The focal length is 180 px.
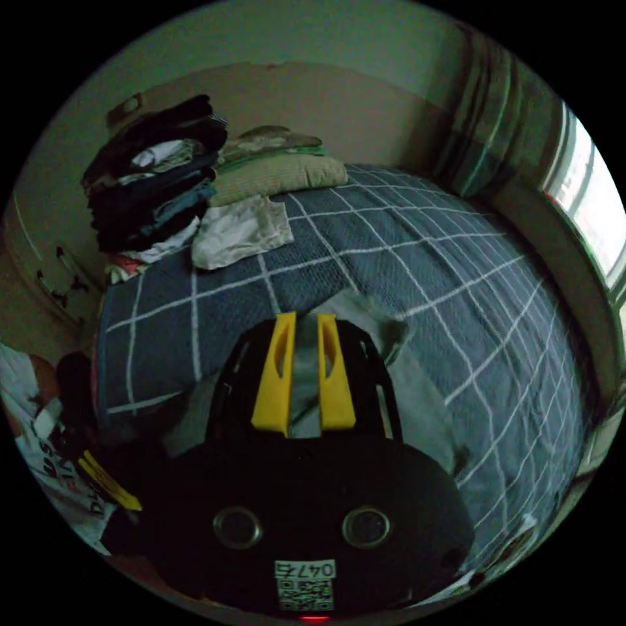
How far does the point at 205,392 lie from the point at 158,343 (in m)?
0.18

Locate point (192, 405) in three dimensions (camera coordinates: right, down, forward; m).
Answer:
(-0.232, 0.168, 0.276)

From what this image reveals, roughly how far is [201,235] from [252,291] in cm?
26.8

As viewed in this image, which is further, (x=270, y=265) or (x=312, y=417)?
(x=270, y=265)

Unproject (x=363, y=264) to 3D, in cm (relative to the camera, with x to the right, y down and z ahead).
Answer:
(13.5, -14.5, 48.5)

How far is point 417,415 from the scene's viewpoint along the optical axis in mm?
307

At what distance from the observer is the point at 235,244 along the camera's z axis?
1.493 ft

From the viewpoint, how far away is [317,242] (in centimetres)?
52.1

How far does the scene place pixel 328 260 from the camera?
19.02 inches

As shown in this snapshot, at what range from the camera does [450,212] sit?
792mm

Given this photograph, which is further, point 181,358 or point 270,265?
point 270,265

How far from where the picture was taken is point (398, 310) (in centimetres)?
42.0

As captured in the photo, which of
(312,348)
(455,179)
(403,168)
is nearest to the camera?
(312,348)

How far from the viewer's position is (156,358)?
0.31 m

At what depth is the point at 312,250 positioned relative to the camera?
1.640 feet

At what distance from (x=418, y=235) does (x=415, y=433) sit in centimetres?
65.4

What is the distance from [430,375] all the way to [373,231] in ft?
1.58

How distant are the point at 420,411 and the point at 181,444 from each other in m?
0.47

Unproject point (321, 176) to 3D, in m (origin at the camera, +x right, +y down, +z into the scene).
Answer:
(0.030, -0.594, 0.644)

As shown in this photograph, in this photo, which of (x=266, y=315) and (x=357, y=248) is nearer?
(x=266, y=315)

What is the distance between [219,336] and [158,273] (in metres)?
0.32

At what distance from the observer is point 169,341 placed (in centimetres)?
33.8

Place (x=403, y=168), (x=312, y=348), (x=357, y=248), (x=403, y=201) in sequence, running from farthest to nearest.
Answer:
(x=403, y=168)
(x=403, y=201)
(x=357, y=248)
(x=312, y=348)
